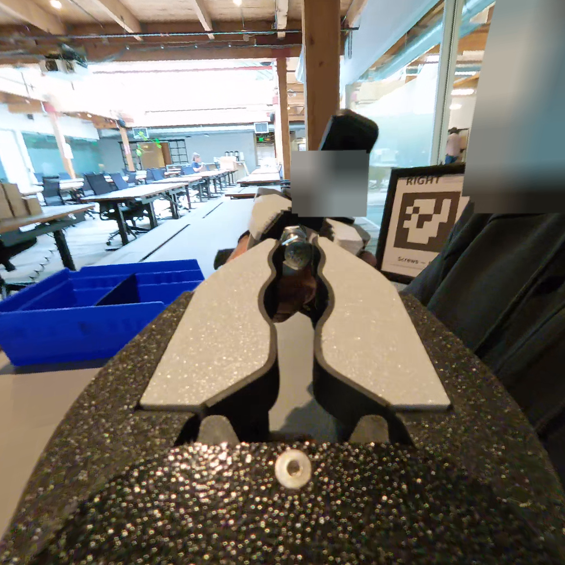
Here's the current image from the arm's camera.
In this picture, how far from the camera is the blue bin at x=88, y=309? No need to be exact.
47 cm
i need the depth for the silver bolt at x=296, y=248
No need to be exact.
13 cm
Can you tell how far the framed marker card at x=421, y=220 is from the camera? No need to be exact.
74 cm
